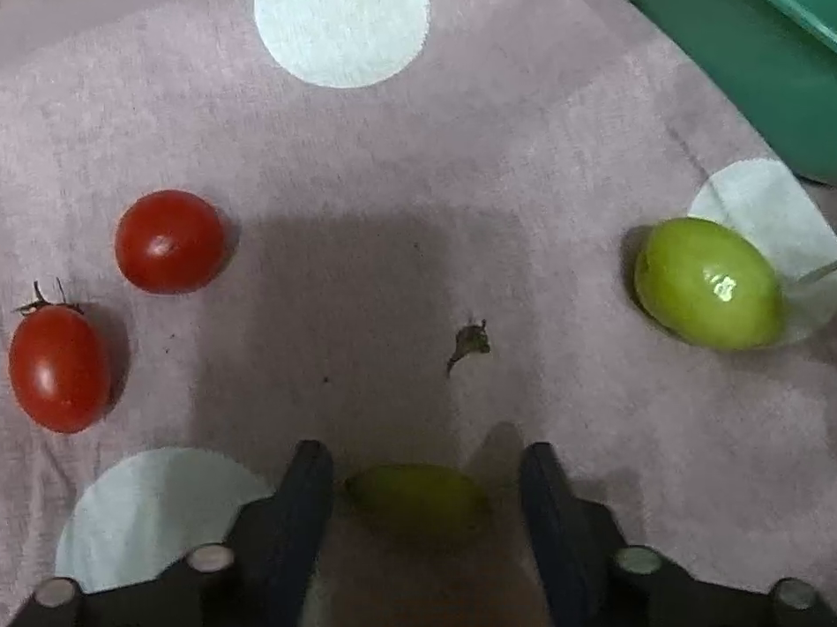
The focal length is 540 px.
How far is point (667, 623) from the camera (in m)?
0.06
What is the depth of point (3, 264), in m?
0.12
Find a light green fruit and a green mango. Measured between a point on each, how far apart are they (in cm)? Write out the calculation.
Light green fruit: pixel (705, 283), depth ≈ 13.3 cm
Green mango: pixel (435, 506), depth ≈ 11.3 cm
Offset across the image ≈ 8.9 cm
Depth offset = 13.3 − 11.3 = 2.0 cm
Distance = √(offset across the image² + depth offset²) = √(8.9² + 2.0²) = 9.1 cm
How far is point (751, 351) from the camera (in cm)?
14.5
